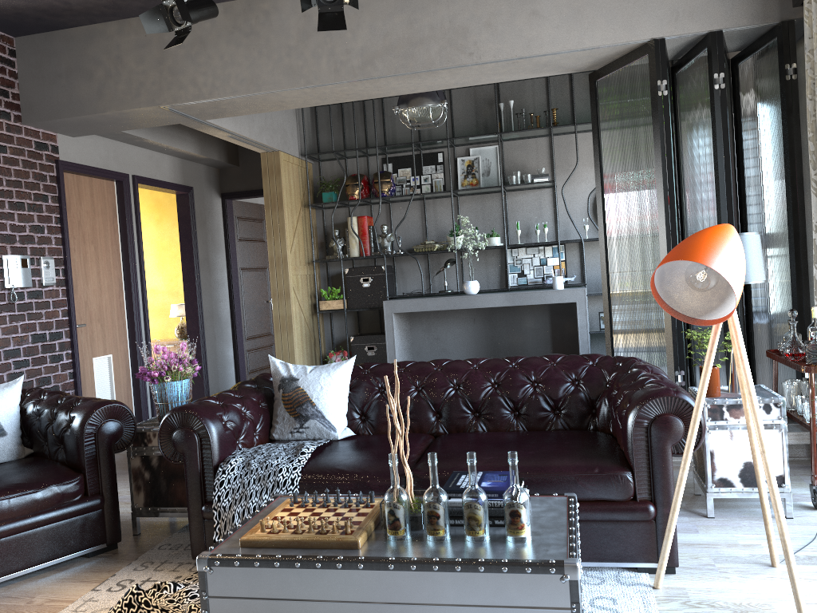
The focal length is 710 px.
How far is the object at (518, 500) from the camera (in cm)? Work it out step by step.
Endpoints: (512, 450), (519, 539)
True span ≈ 29.0 cm
Apparent span = √((519 − 512)² + (539 − 450)²) = 89 px
Distance from the camera = focal length × true span ÷ apparent span = 710 × 29.0 ÷ 89 = 231.3 cm
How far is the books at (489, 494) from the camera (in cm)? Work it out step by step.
Endpoints: (456, 483), (528, 490)
True span ≈ 26.4 cm
Apparent span = √((528 − 456)² + (490 − 483)²) = 72 px
Distance from the camera = focal length × true span ÷ apparent span = 710 × 26.4 ÷ 72 = 260.3 cm
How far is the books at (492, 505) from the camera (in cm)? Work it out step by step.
Endpoints: (448, 507), (503, 508)
True span ≈ 20.0 cm
Apparent span = √((503 − 448)² + (508 − 507)²) = 55 px
Distance from the camera = focal length × true span ÷ apparent span = 710 × 20.0 ÷ 55 = 258.2 cm
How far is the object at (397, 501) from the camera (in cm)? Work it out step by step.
Endpoints: (395, 454), (395, 539)
True span ≈ 28.7 cm
Apparent span = 539 − 454 = 85 px
Distance from the camera = focal length × true span ÷ apparent span = 710 × 28.7 ÷ 85 = 239.7 cm
